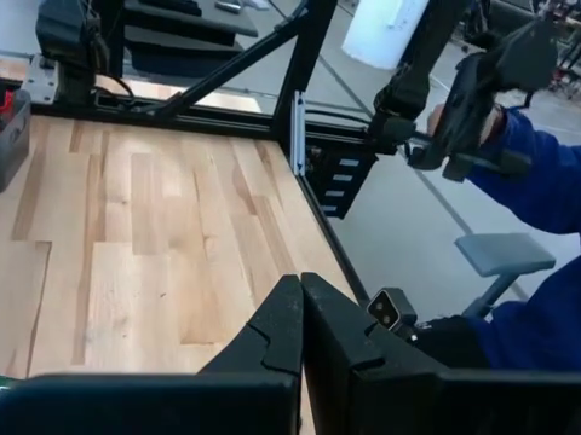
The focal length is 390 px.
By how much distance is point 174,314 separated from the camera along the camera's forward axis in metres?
0.407

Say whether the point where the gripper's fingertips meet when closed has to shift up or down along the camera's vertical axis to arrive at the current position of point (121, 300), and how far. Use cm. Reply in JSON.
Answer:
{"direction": "down", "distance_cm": 6.7}

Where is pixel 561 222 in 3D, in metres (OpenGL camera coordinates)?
(0.381, -0.008, -0.581)

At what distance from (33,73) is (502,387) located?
0.782m

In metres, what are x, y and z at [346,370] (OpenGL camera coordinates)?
(0.009, -0.025, -0.064)

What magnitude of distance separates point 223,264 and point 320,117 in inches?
20.35

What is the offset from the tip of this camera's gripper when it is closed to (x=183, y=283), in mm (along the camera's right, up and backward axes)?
(-125, -55, -331)

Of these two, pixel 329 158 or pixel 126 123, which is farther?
pixel 329 158

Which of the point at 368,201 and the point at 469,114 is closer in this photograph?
the point at 469,114

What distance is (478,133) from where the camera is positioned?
432mm

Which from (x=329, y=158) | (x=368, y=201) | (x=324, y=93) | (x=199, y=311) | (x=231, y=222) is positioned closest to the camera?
(x=199, y=311)

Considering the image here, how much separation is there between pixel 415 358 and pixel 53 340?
1.243ft

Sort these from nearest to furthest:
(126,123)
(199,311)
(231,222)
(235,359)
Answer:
1. (235,359)
2. (199,311)
3. (231,222)
4. (126,123)

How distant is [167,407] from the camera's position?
35mm

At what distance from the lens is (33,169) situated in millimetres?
497

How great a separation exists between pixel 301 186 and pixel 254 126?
0.168 m

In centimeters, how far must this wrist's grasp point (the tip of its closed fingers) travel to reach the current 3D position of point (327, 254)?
45.4

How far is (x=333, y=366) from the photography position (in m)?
0.071

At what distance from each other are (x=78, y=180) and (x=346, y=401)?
1.775 feet

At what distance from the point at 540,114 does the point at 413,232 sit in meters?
2.771

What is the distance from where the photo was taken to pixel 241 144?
71.7cm

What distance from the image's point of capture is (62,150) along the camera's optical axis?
54.5 centimetres

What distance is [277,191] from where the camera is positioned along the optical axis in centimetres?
64.1

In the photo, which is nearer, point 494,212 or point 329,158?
point 329,158

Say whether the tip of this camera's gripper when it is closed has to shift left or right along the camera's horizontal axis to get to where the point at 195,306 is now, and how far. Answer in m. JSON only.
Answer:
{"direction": "left", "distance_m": 0.107}

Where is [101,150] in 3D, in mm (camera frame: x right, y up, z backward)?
(-288, 102, -574)

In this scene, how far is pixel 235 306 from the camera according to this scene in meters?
0.441
